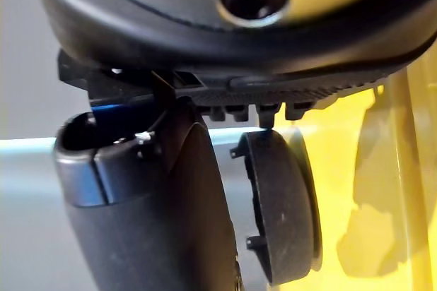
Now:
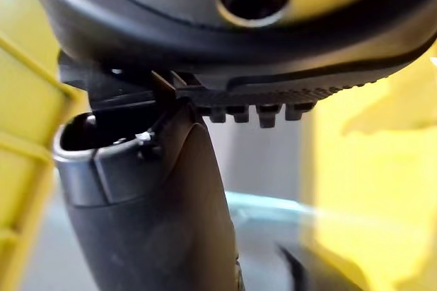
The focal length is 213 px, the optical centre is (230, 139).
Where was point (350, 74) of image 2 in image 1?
on the gripper
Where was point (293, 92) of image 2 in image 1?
on the gripper
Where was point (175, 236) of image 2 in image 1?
on the gripper
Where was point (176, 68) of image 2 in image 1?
on the gripper
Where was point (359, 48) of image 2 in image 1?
on the gripper
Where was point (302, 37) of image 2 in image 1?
on the gripper
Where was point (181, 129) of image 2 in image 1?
on the gripper
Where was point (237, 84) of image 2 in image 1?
on the gripper
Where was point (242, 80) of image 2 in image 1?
on the gripper
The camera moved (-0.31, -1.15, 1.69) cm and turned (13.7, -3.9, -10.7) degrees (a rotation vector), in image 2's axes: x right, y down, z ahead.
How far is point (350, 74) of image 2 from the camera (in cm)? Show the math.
In image 1: it moves with the camera, so can't triangulate
Depth ≈ 6.3 cm
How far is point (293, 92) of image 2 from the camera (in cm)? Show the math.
In image 1: it moves with the camera, so can't triangulate
Depth ≈ 7.5 cm
